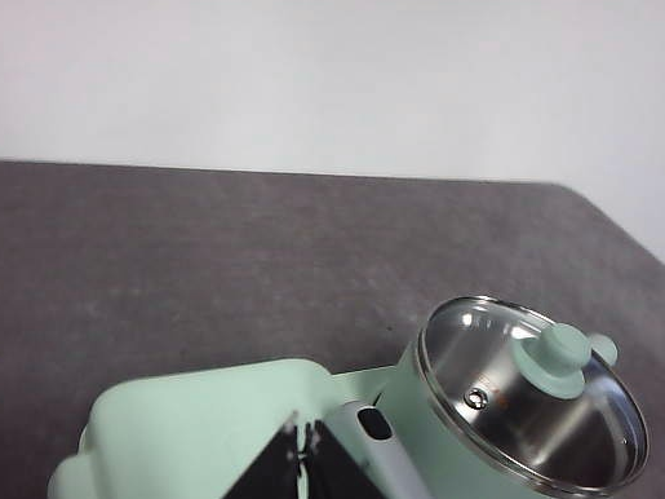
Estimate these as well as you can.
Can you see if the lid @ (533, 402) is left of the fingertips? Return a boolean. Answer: False
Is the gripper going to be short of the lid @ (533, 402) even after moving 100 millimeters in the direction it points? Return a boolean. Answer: True
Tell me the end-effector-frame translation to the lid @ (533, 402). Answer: 165 millimeters to the right, 144 millimeters down, 254 millimeters forward
